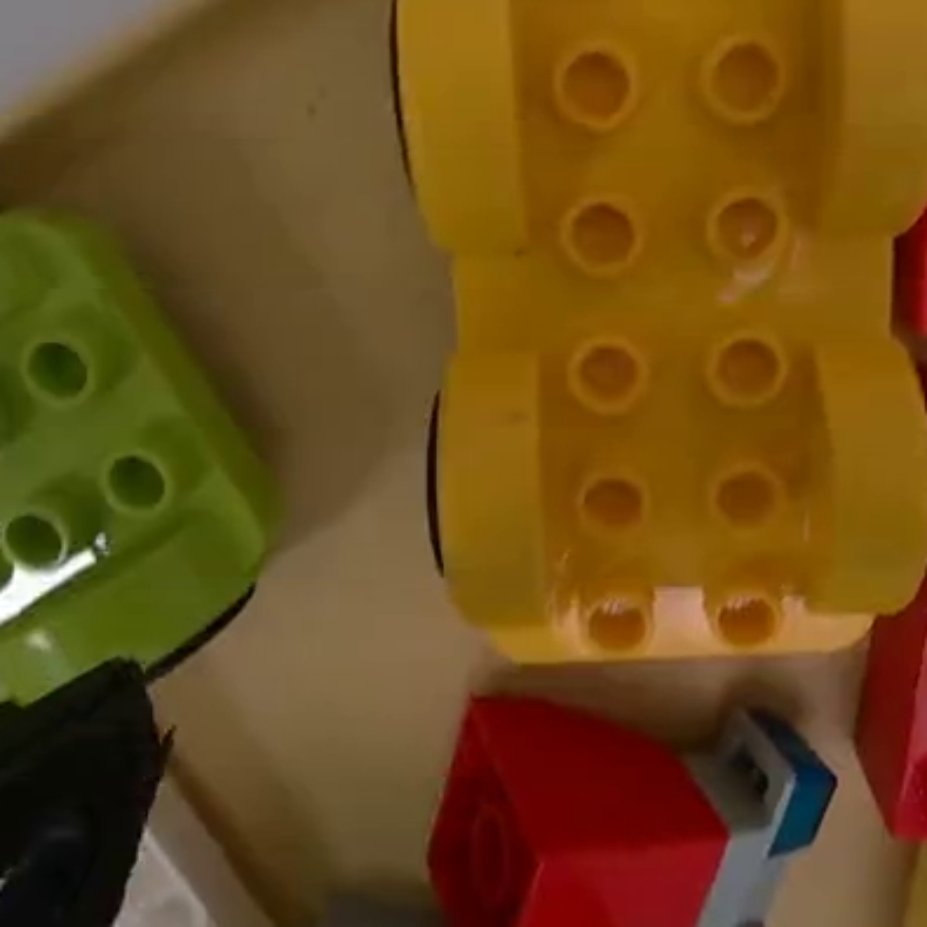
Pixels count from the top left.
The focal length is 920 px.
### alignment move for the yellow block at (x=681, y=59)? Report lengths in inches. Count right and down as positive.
+0.4, -2.3

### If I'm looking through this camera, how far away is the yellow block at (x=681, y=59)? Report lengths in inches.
3.9

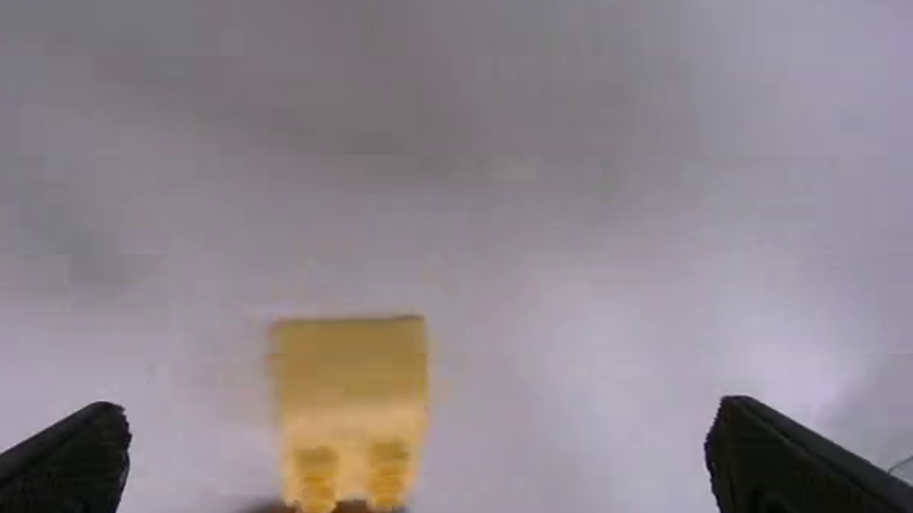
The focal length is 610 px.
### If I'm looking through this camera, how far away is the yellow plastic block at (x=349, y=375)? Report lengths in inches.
5.3

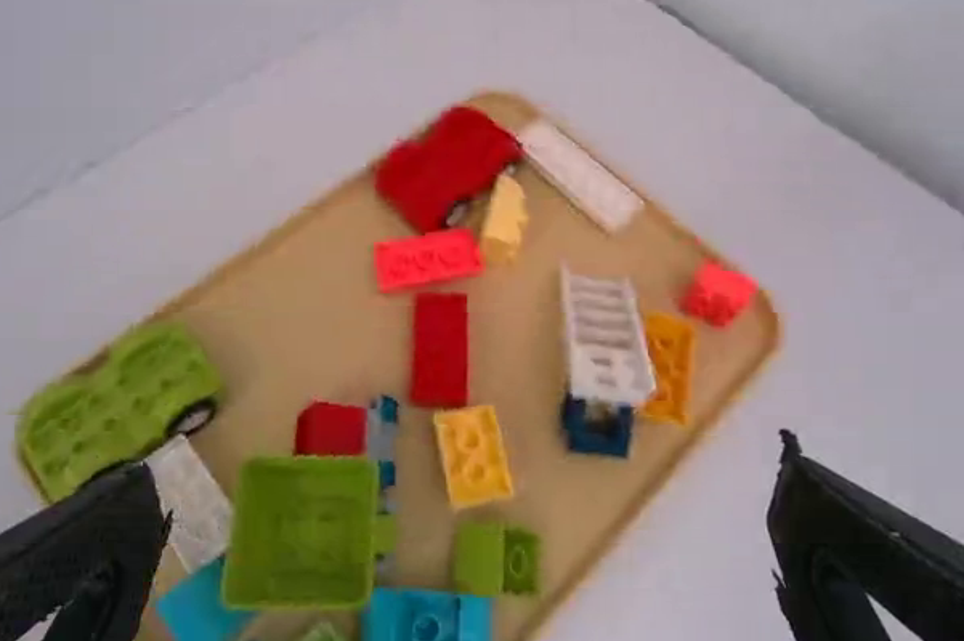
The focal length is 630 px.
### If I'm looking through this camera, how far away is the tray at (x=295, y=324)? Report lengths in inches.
14.7

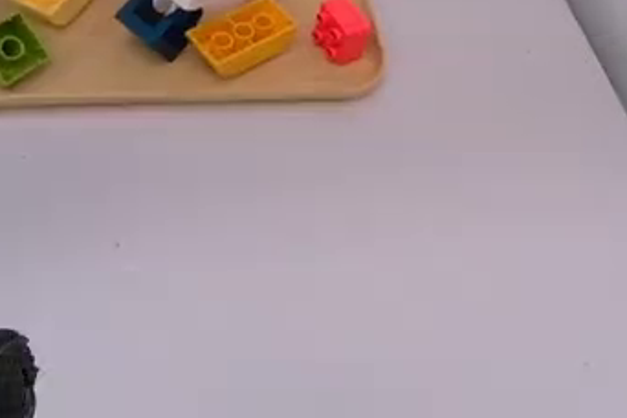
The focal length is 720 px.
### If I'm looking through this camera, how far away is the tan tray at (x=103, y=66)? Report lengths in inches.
17.1

